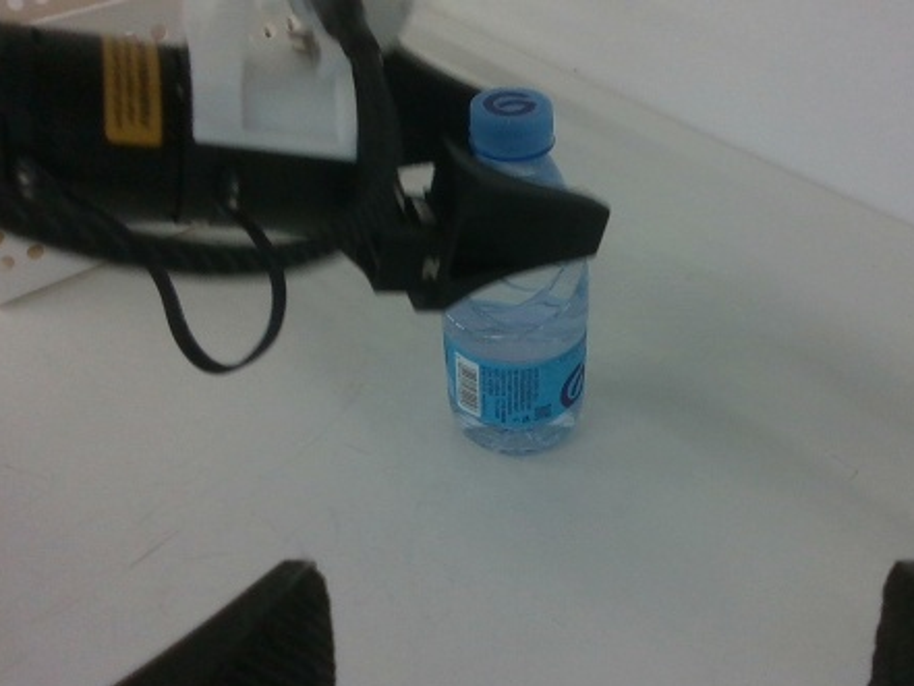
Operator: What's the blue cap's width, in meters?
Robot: 0.029
